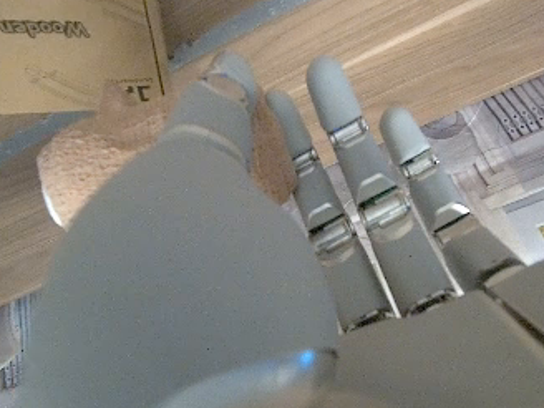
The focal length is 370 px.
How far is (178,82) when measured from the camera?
392mm

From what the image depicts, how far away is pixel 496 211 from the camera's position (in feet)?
1.379

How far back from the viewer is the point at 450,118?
0.518 meters

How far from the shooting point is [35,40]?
0.858 feet

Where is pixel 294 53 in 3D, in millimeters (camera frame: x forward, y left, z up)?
(388, -26, 140)

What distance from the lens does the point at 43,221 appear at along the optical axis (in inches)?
21.62

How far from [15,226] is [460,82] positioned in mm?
616

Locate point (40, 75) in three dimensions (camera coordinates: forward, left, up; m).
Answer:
(0.281, 0.152, 0.078)

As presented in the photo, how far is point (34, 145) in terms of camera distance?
1.412ft

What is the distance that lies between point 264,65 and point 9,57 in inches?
8.12

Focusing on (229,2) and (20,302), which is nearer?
(229,2)

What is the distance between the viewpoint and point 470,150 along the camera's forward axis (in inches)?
18.94

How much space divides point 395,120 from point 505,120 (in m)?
0.442

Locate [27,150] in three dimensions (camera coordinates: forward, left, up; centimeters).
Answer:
(43.4, 25.1, 5.0)

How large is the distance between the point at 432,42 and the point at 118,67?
32.1 centimetres

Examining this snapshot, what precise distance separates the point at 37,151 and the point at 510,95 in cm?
59.7

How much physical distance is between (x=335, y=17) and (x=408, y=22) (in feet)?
0.270

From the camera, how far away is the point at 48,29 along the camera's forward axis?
25.6cm

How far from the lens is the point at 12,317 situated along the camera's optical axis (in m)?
0.768
